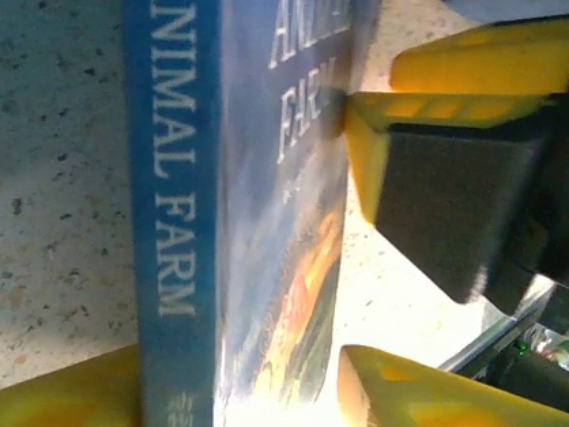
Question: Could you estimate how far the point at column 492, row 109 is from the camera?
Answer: The range from the camera to the point at column 492, row 109 is 13.5 cm.

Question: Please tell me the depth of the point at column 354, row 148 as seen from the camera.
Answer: Relative to the camera, the point at column 354, row 148 sits at a depth of 15.9 cm.

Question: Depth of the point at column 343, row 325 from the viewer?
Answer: The depth of the point at column 343, row 325 is 26.2 cm.

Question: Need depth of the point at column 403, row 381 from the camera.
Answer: The depth of the point at column 403, row 381 is 7.8 cm.

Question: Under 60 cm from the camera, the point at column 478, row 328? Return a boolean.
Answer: true

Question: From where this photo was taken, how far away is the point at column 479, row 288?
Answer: The depth at the point at column 479, row 288 is 15.3 cm.

